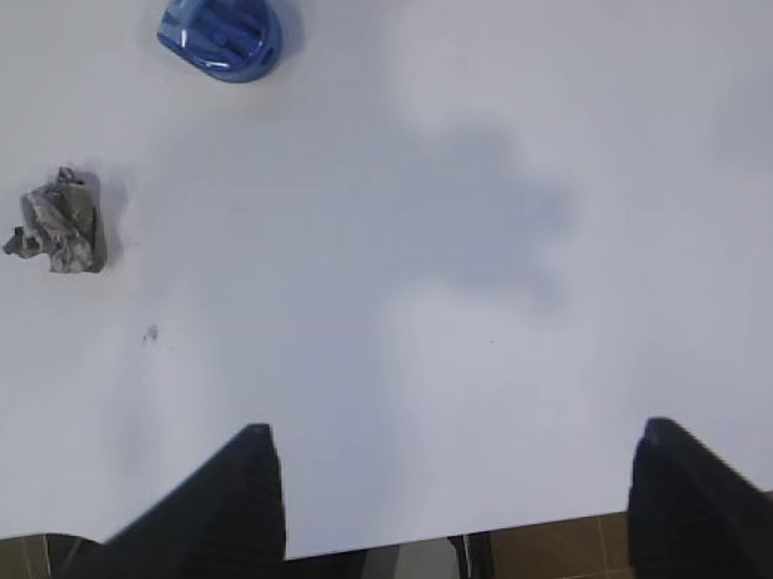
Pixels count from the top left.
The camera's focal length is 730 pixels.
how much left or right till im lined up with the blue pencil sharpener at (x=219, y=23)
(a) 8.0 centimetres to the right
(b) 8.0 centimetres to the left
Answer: b
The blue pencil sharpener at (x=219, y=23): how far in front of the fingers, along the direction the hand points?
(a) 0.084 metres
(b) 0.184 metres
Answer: b
